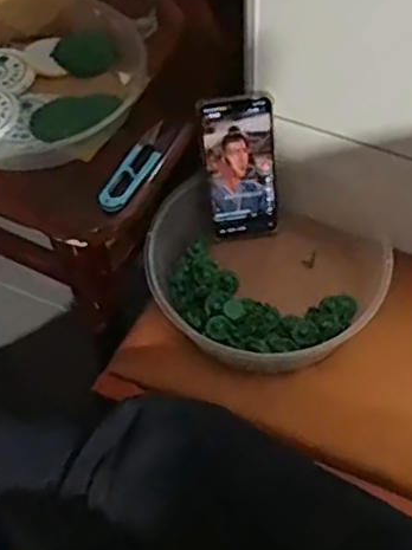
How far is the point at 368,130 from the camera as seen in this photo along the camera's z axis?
0.665 metres

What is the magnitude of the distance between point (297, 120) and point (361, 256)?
0.165 meters

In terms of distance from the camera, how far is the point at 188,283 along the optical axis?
0.708 metres

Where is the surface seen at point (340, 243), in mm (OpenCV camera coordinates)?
(150, -35, 740)

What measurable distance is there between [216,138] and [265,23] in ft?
0.392

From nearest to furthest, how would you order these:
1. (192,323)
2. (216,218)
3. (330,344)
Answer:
(330,344)
(192,323)
(216,218)

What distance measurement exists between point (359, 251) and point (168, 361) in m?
0.241

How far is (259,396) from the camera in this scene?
0.669 metres

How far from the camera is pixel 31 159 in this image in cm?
62.7

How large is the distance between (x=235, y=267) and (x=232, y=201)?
73 mm

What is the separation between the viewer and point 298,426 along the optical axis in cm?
66.1

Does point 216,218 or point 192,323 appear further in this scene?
point 216,218

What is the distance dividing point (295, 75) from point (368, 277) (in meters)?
0.226

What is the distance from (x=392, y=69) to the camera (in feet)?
2.093

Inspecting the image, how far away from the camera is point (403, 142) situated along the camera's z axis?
0.660 meters

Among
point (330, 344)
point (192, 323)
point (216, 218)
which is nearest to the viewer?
point (330, 344)

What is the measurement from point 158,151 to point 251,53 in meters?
0.127

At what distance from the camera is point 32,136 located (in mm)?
649

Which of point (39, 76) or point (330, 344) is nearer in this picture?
point (330, 344)

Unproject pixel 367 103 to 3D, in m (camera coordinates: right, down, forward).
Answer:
(0.159, -0.168, 0.656)

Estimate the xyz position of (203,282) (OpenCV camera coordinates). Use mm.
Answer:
(-2, 8, 709)

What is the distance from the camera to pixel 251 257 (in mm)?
747
